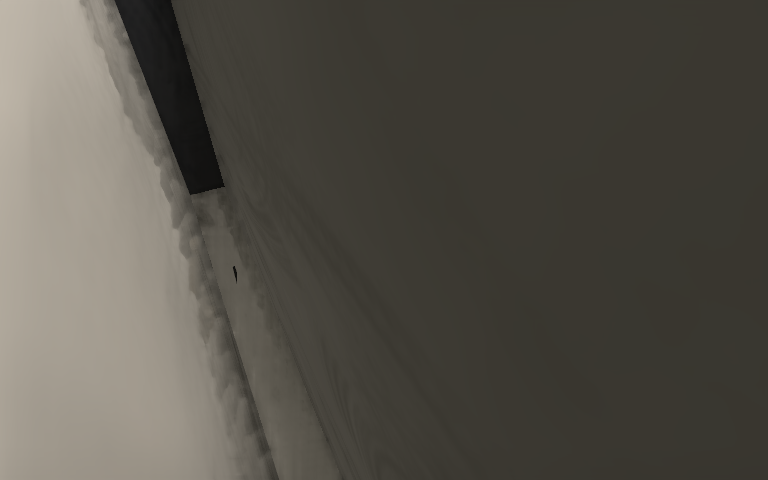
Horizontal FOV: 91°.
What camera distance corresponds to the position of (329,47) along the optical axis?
0.24m

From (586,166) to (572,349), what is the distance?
0.07 m

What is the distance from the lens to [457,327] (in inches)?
7.92

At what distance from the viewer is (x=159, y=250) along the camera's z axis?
0.42 m

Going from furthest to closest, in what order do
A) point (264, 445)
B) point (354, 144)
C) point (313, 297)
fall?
point (264, 445) > point (313, 297) > point (354, 144)

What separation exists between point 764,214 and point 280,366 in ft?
4.49

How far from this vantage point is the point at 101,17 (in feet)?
2.13

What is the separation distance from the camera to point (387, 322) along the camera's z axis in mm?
301

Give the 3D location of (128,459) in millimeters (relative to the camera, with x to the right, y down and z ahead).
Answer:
(-109, 94, 161)

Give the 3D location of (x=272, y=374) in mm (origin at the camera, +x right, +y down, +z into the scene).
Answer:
(-378, 456, 1276)

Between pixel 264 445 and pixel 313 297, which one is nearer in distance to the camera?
pixel 313 297

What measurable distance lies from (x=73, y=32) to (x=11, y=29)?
0.21 m

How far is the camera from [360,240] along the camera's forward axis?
11.71 inches

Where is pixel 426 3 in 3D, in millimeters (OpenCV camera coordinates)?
(16, -91, 144)

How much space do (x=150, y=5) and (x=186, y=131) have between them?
18.48 inches

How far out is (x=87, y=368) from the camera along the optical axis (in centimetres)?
15.3

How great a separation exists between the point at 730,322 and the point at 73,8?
590 mm

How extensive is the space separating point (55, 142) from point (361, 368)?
1.115 ft

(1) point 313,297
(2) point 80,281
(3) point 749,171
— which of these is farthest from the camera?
(1) point 313,297

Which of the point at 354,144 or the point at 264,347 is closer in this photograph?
the point at 354,144

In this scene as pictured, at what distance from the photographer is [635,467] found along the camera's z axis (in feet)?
0.41

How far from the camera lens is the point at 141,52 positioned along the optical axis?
131.0 cm

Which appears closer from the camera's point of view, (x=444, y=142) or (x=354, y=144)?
(x=444, y=142)
